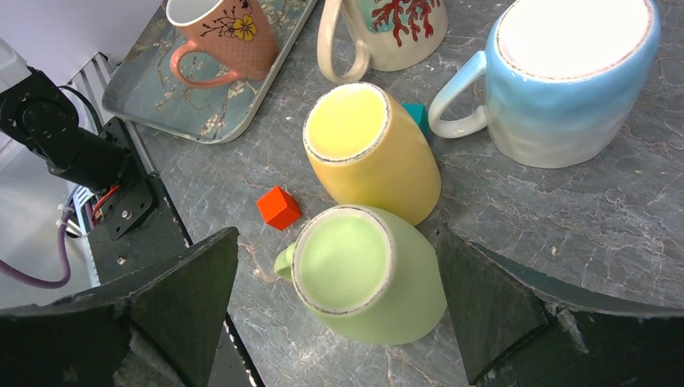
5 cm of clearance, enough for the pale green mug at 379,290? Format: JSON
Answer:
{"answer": false}
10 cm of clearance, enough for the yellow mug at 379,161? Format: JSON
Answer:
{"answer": true}
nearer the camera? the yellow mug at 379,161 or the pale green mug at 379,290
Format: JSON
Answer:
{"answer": "pale green mug"}
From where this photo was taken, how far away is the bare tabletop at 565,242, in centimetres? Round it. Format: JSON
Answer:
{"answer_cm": 23}
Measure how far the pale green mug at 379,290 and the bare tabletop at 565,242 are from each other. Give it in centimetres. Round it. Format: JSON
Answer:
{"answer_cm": 15}
